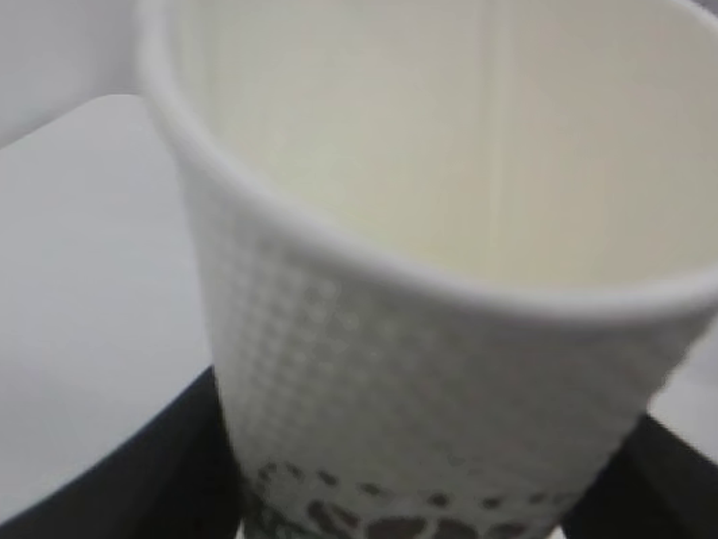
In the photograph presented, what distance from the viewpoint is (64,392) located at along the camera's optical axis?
359 mm

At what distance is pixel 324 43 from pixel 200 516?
0.07 meters

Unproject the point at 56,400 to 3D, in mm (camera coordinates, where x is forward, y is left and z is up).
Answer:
(354, 155, -67)

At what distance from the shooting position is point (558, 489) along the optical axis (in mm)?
77

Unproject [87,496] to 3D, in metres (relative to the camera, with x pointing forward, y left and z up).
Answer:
(0.080, 0.031, -0.026)

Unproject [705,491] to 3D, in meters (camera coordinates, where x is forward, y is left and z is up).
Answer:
(0.077, -0.040, -0.026)

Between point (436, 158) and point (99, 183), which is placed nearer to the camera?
point (436, 158)

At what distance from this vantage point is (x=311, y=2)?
3.92 inches

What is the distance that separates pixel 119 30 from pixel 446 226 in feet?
2.05

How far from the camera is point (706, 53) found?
7.9 cm

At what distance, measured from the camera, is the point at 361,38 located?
10.5cm

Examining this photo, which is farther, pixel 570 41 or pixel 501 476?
pixel 570 41

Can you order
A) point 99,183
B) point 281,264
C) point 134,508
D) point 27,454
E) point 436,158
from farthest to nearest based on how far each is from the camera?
point 99,183, point 27,454, point 436,158, point 134,508, point 281,264

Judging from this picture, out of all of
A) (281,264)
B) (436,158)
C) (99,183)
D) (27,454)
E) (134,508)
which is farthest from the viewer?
(99,183)

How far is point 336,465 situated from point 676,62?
0.07 metres

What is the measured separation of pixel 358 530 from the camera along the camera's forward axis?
81 mm

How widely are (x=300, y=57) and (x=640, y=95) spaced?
2.01 inches

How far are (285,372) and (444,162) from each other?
0.06 metres

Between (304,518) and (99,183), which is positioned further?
(99,183)

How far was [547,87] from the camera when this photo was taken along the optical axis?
10.1cm

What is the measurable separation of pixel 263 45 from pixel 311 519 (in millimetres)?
66

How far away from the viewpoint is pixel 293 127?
0.11 meters

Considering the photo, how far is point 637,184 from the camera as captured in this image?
9.1cm
